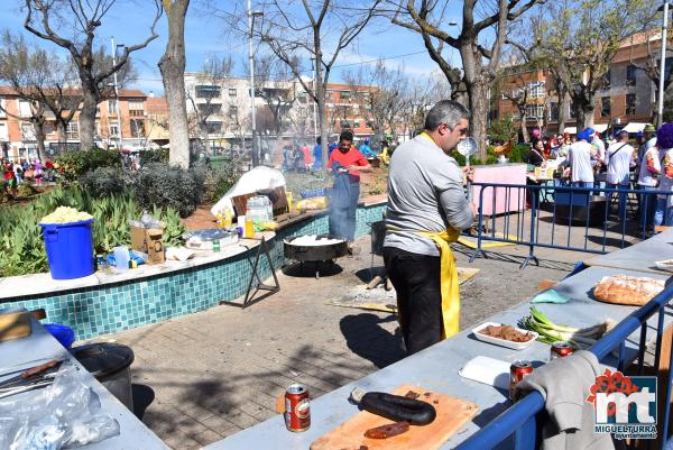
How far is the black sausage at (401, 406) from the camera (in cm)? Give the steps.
Endpoints: (359, 400), (435, 415)
Physical size ~ 30.4 cm
Size in pixels = sqrt((435 - 359)**2 + (415 - 400)**2) = 77 px
Focal length ~ 550 px
Distance = focal length * physical size / size in pixels = 550 * 30.4 / 77 = 217.1 cm
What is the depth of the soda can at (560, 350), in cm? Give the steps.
Endpoints: (550, 353), (574, 347)
Physical size ~ 11.1 cm
Size in pixels = sqrt((574 - 550)**2 + (353 - 347)**2) = 25 px
Distance = focal length * physical size / size in pixels = 550 * 11.1 / 25 = 244.2 cm
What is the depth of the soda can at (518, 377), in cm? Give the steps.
Endpoints: (531, 363), (510, 398)
Physical size ~ 17.0 cm
Size in pixels = sqrt((531 - 510)**2 + (398 - 363)**2) = 41 px
Distance = focal length * physical size / size in pixels = 550 * 17.0 / 41 = 228.0 cm
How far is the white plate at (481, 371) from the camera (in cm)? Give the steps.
Endpoints: (459, 370), (509, 382)
Physical size ~ 23.7 cm
Size in pixels = sqrt((509 - 459)**2 + (382 - 370)**2) = 51 px
Distance = focal length * physical size / size in pixels = 550 * 23.7 / 51 = 255.6 cm
